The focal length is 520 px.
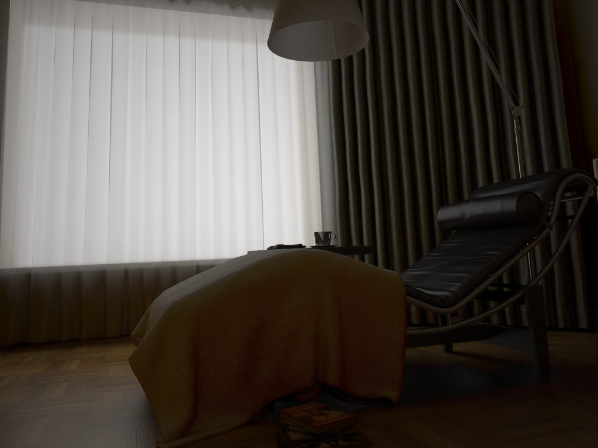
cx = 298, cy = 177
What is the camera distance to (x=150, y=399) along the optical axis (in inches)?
58.0

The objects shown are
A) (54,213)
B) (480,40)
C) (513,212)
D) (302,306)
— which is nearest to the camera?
(302,306)

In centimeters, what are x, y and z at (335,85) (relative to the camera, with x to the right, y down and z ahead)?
(26, -67, 372)

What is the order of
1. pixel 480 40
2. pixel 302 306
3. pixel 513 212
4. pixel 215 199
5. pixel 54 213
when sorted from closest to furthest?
pixel 302 306
pixel 513 212
pixel 480 40
pixel 54 213
pixel 215 199

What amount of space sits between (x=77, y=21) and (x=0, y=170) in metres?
1.07

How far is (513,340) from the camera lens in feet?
6.63

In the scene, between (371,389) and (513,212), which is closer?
(371,389)

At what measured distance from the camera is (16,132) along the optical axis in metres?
3.17

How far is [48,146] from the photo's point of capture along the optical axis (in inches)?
126

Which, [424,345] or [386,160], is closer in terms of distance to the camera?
[424,345]

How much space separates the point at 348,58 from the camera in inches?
146

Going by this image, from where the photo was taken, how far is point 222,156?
3535 mm

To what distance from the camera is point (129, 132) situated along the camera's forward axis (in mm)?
3393

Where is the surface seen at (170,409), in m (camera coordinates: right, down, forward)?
(-0.36, 0.65, 1.45)

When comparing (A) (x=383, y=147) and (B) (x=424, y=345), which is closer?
(B) (x=424, y=345)

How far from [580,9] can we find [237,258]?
2.64 m

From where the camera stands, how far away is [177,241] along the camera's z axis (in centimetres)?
336

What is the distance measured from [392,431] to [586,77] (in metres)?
2.62

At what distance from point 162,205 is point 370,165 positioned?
1.43 metres

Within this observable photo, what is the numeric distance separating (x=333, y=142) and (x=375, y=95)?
0.44 metres

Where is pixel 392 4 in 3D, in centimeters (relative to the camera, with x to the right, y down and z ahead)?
(65, -120, 358)

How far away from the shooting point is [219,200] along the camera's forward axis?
136 inches

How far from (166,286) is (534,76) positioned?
262cm
